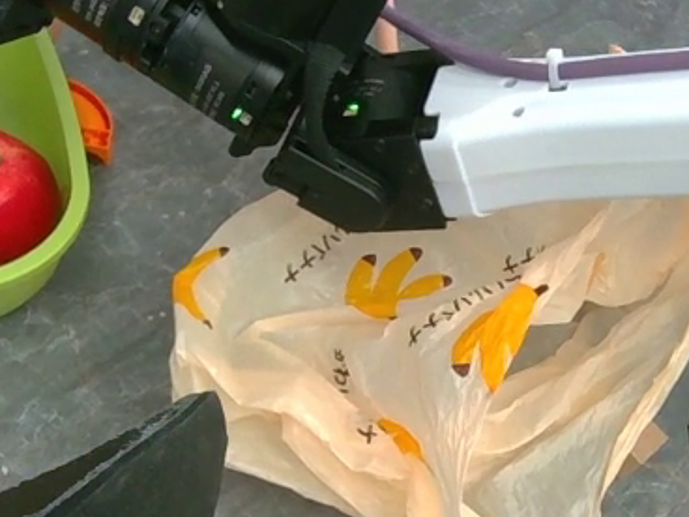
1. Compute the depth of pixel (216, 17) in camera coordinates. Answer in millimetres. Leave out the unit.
347
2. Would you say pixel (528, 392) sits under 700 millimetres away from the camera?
Yes.
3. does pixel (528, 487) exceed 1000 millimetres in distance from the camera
No.
